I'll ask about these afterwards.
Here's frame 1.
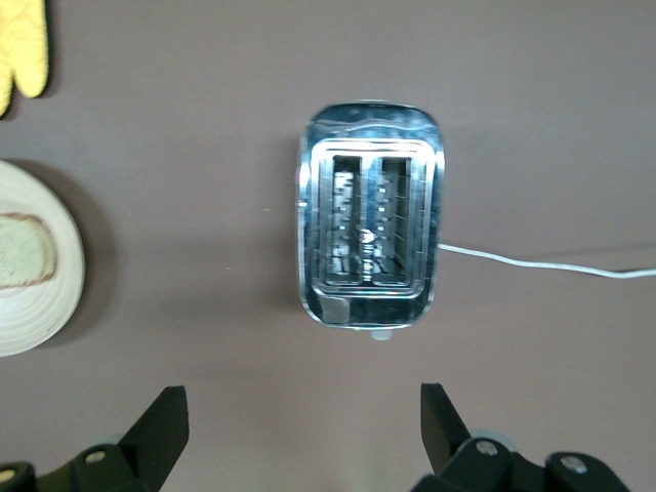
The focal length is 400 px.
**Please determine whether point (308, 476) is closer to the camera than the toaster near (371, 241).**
No.

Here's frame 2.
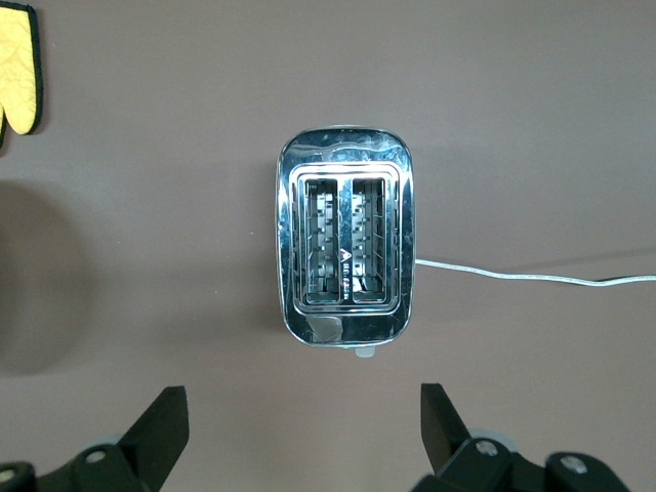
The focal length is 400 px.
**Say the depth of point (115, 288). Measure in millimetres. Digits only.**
622

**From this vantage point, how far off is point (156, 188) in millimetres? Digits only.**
606

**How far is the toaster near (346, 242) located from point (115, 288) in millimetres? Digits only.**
407

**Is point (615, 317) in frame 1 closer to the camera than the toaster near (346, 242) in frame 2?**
No.

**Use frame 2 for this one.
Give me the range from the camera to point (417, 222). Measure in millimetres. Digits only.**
615

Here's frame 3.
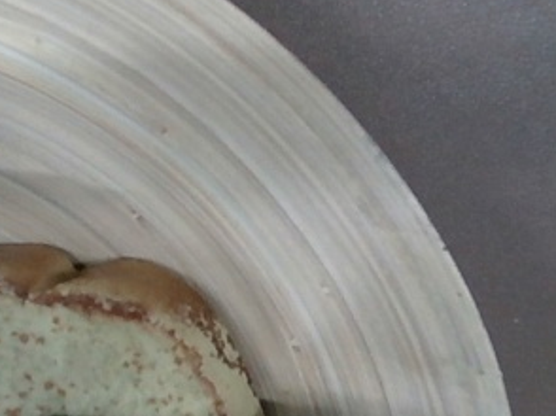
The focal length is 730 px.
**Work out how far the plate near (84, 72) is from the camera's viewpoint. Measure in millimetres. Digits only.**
137

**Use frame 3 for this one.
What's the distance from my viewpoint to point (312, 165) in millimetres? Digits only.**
139

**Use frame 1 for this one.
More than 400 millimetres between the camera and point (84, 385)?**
Yes.

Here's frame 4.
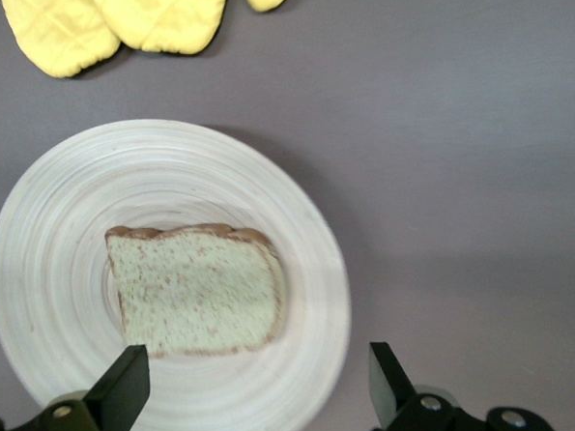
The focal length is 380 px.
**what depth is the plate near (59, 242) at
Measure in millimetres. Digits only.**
300

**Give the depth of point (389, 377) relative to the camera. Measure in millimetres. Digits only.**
120

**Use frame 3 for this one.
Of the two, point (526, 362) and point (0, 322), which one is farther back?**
point (526, 362)

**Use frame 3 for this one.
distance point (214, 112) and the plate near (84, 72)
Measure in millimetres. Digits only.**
26

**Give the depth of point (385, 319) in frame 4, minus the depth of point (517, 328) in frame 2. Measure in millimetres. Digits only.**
-312

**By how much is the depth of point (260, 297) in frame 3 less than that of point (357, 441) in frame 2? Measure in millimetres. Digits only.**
504

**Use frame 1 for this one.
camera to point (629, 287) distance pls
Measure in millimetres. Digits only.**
620

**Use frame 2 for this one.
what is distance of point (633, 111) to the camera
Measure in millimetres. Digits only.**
598

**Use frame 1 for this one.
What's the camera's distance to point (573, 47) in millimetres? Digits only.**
563

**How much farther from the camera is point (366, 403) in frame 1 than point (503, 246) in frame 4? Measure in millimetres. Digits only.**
349

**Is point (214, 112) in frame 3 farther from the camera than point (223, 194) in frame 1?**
No.

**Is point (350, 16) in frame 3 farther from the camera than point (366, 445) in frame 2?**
No.

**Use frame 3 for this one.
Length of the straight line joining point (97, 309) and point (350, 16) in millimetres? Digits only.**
86

